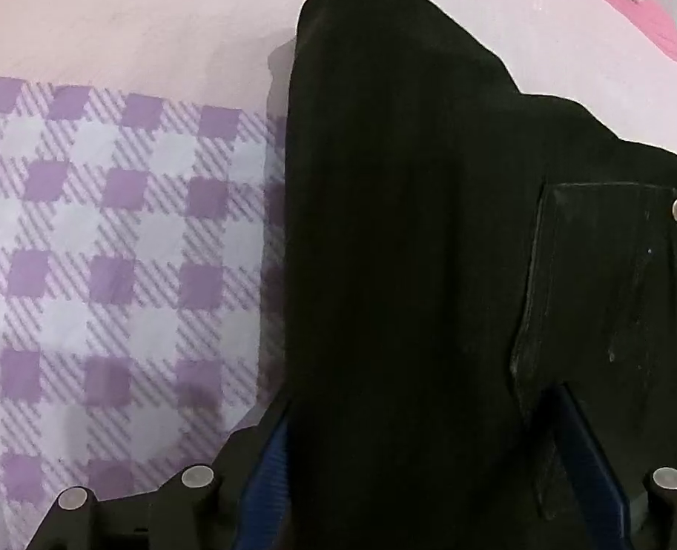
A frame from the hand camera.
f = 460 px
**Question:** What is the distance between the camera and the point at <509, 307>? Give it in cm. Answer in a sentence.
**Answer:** The point at <509, 307> lies at roughly 11.0 cm from the camera.

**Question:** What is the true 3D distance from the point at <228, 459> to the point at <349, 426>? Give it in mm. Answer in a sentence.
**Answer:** A string stretched from the point at <228, 459> to the point at <349, 426> would measure 31 mm.

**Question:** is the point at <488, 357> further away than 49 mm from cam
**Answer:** Yep.

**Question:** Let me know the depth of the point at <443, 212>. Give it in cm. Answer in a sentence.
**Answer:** The distance between the lens and the point at <443, 212> is 11.0 cm.

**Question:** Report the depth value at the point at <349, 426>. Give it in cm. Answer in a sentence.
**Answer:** The range from the camera to the point at <349, 426> is 10.5 cm.

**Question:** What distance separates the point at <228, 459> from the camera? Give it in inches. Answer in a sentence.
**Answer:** The point at <228, 459> appears at a camera distance of 3.4 in.

